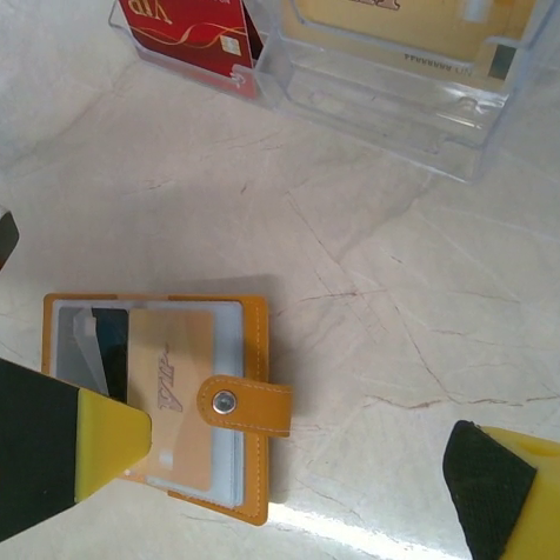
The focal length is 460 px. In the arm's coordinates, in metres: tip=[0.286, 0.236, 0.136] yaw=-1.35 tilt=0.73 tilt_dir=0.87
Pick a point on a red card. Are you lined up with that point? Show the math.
Red card: at (190, 25)
Spot straight below the gripper: (357, 384)
Error right in the image ≈ -0.064 m
Error up in the image ≈ 0.169 m
Image right, in the arm's axes = (cos(yaw), sin(yaw)) = (cos(-1.35), sin(-1.35)) = (0.219, -0.976)
Image up, in the arm's axes = (-sin(yaw), cos(yaw)) = (0.976, 0.219)
Move = error right × image right + error up × image up = -0.064 × (0.219, -0.976) + 0.169 × (0.976, 0.219) = (0.151, 0.099) m
Target = tip + move = (0.286, 0.236) + (0.151, 0.099) = (0.437, 0.335) m
Distance to move = √(0.151² + 0.099²) = 0.181 m
Lined up (within 0.02 m)? 0.181 ≥ 0.02, so no
